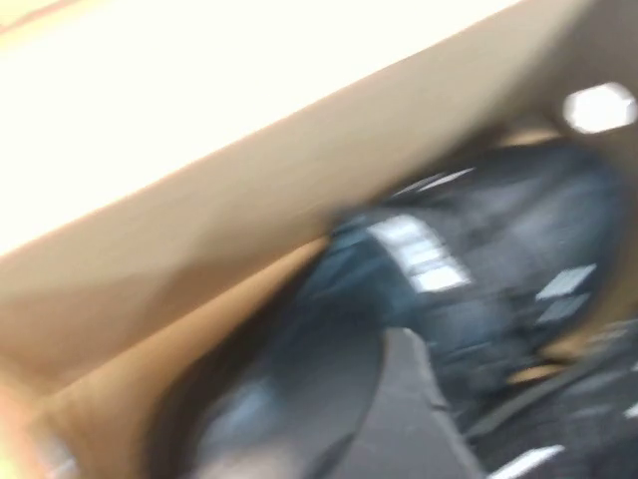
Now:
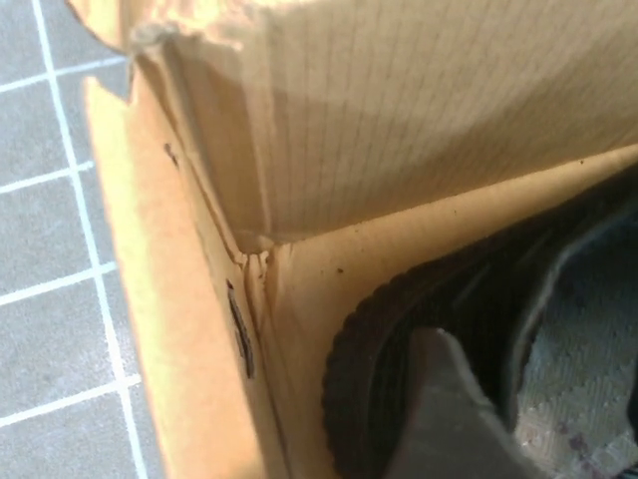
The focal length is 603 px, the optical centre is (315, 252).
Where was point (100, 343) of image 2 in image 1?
out of view
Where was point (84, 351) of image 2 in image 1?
out of view
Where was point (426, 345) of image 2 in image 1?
on the gripper
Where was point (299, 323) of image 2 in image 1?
[110, 431]
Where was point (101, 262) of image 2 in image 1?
out of view
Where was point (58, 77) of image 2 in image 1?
out of view
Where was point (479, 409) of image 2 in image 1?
on the gripper
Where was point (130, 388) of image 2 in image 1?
out of view
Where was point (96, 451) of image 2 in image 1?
out of view
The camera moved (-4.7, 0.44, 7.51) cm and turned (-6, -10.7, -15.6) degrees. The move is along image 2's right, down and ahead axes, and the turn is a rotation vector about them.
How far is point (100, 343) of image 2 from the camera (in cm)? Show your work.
Same point in image 1: out of view, so can't triangulate
Estimated depth ≈ 21.3 cm
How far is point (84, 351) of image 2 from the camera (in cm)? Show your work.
Same point in image 1: out of view, so can't triangulate
Estimated depth ≈ 21.3 cm
